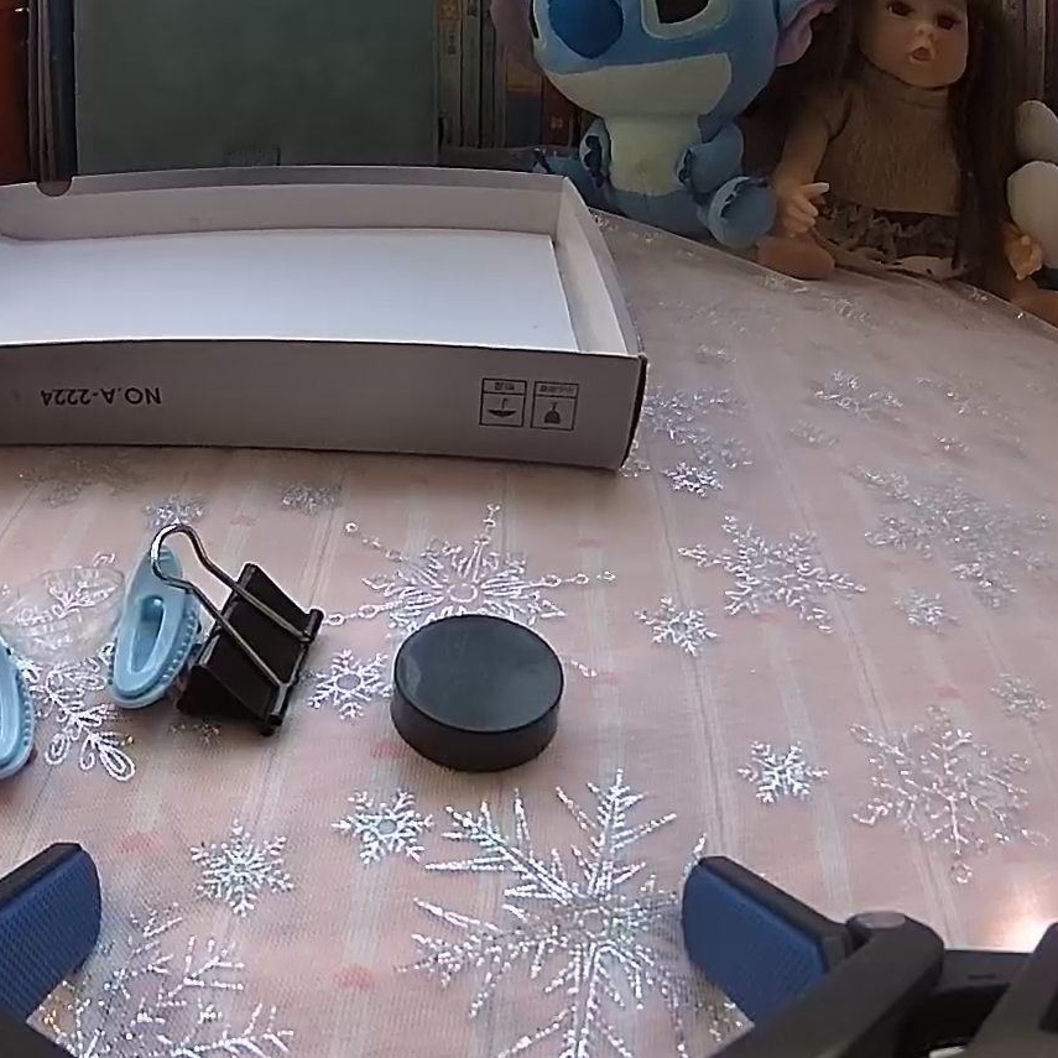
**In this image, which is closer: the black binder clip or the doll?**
The black binder clip

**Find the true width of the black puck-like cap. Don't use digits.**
Three centimetres

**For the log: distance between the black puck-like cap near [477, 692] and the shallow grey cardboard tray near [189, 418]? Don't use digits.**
Thirteen centimetres

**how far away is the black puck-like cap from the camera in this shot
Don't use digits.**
Eighteen centimetres

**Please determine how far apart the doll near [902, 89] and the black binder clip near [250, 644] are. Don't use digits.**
Forty-eight centimetres

